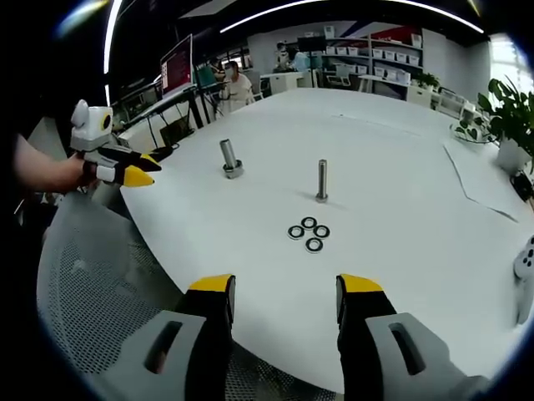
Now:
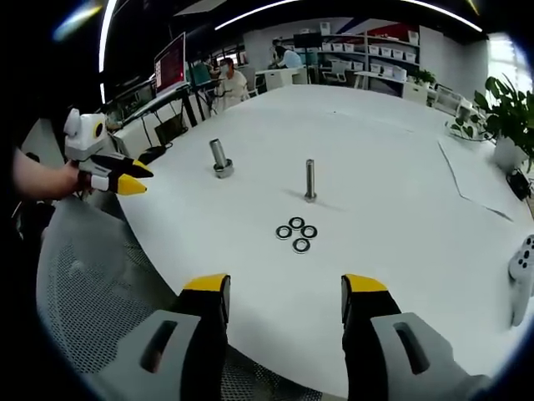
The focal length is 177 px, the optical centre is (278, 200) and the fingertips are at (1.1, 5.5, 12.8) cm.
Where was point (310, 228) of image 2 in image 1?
[323, 228]
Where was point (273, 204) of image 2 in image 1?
[283, 205]
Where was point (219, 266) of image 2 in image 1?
[226, 266]
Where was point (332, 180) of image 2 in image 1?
[342, 181]
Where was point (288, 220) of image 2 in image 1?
[300, 220]
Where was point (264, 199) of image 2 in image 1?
[275, 199]
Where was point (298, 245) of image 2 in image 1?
[311, 245]
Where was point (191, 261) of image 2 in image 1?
[198, 260]
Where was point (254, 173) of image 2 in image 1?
[264, 174]
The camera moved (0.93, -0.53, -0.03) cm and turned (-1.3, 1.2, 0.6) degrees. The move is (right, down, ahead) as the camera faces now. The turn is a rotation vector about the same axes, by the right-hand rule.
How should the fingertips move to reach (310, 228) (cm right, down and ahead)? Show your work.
Same point in image 1: (323, 228)
Lens distortion: small
Corrected for the turn = (323, 228) rotated by (1.3, -1.2, -0.6) degrees = (319, 223)
Shift in x = 319 - 310 = 9 px, too small to triangulate
Estimated depth ~ 20.5 cm
Right of the camera ~ 3.9 cm
Down from the camera ~ 3.3 cm
From the fingertips = (right, down, depth) - fingertips = (3.9, 3.3, 20.5) - (1.1, 5.5, 12.8) = (2.8, -2.2, 7.7) cm
Between the fingers? no
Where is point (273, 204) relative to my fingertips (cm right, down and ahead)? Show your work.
Same point in image 1: (283, 205)
Lens distortion: small
Corrected for the turn = (283, 205) rotated by (1.3, -1.2, -0.6) degrees = (279, 201)
Shift in x = 279 - 273 = 6 px, too small to triangulate
Estimated depth ~ 24.3 cm
Right of the camera = (x - centre x) * depth / focal length = (273 - 278) * 24.3 / 177 = -0.7 cm
Down from the camera = (y - centre y) * depth / focal length = (204 - 200) * 24.3 / 177 = 0.5 cm
From the fingertips = (right, down, depth) - fingertips = (-0.7, 0.5, 24.3) - (1.1, 5.5, 12.8) = (-1.8, -5.0, 11.5) cm
Between the fingers? no
